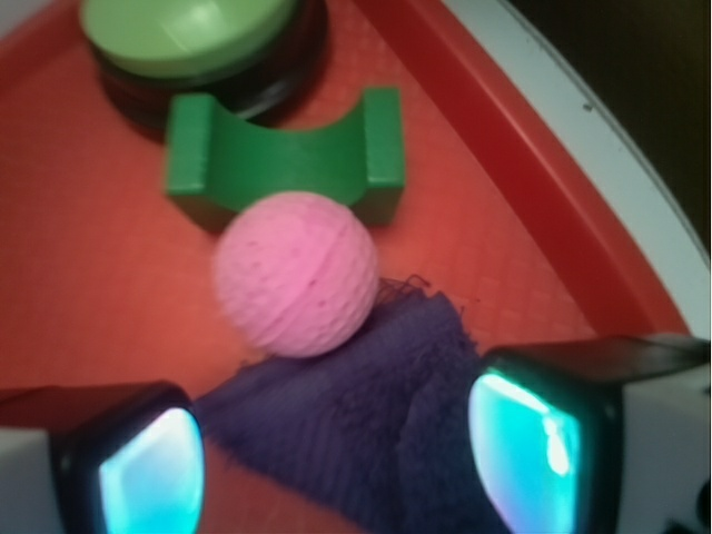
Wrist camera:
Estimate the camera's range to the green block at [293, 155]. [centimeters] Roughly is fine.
11 cm
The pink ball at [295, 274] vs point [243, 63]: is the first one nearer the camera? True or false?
true
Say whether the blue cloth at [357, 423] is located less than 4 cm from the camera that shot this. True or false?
false
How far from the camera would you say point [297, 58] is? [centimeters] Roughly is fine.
12 cm
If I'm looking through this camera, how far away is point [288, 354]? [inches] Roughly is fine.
4 in
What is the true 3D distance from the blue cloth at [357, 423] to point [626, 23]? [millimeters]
186 mm
